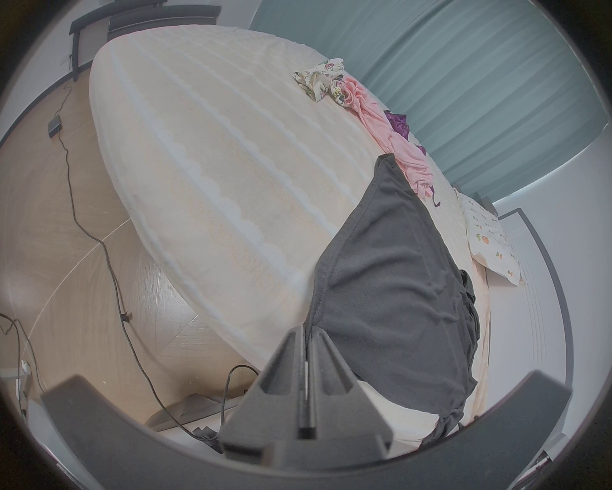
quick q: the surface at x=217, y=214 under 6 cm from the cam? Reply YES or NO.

NO

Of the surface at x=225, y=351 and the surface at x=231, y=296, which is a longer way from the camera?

the surface at x=225, y=351

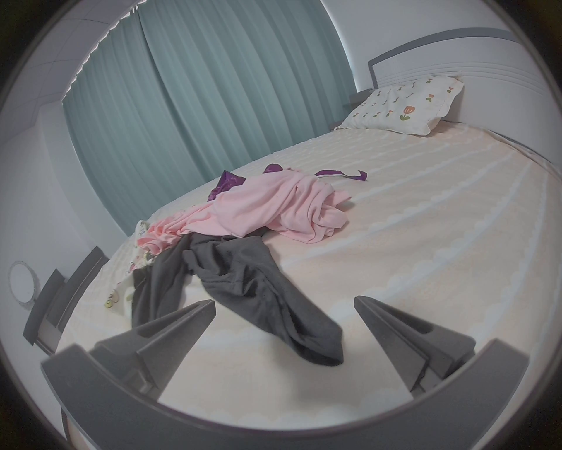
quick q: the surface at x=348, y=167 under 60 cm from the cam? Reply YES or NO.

YES

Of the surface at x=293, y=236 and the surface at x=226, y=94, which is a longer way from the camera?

the surface at x=226, y=94

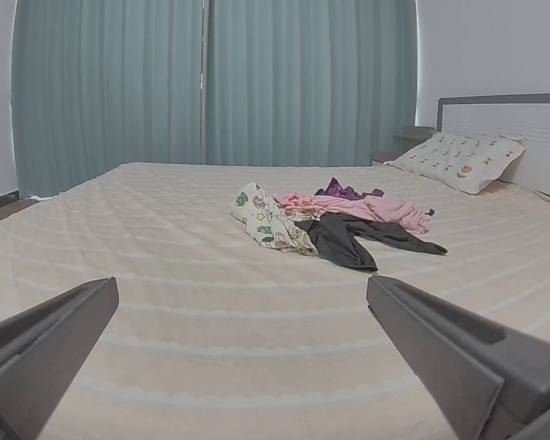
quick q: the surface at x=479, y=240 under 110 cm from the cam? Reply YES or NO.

YES

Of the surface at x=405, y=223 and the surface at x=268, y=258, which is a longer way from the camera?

the surface at x=405, y=223

